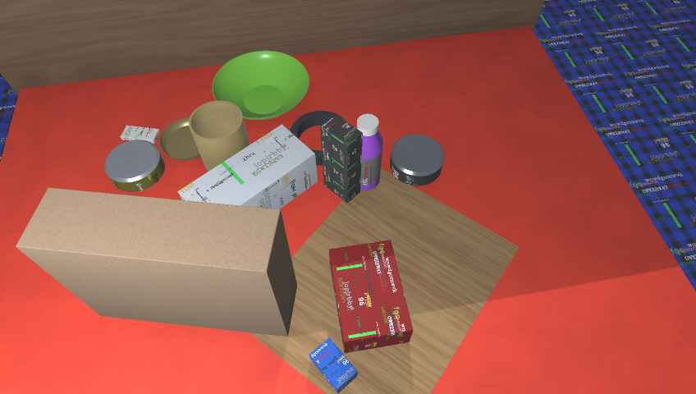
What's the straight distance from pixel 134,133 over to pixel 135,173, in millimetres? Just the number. 114
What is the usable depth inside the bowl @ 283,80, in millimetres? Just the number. 40
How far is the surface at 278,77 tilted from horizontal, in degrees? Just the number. 33
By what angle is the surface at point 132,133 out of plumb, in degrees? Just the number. 89
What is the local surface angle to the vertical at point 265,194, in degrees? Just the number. 0
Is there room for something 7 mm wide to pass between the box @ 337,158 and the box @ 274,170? yes
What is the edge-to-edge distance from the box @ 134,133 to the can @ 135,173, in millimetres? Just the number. 19
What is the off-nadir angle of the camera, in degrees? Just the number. 34
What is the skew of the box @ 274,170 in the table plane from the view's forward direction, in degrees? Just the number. 47
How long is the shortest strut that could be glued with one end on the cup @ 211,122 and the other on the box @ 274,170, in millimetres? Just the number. 8
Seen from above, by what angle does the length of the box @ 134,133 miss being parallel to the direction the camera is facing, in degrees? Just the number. 81
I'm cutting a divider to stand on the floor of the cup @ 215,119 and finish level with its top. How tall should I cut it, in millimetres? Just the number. 102
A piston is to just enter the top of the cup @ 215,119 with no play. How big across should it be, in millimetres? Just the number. 72
